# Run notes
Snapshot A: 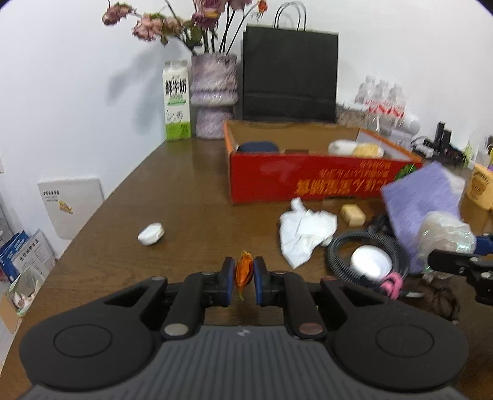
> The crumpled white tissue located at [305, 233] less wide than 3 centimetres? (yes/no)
No.
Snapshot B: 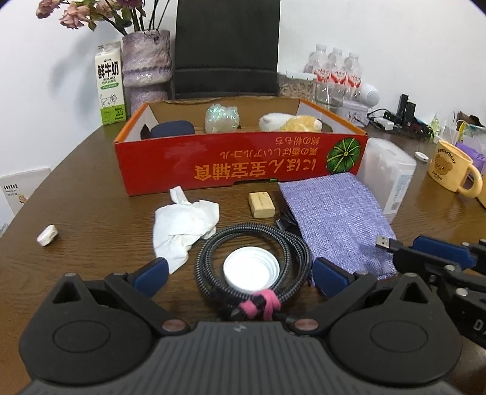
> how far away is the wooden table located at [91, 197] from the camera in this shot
~25.3 centimetres.
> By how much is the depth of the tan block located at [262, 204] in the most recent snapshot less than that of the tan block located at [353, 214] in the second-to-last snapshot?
3.5 centimetres.
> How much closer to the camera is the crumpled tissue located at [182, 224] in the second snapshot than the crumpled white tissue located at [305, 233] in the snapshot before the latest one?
3.6 centimetres.
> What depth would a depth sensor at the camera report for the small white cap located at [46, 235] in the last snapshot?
~17.6 centimetres.
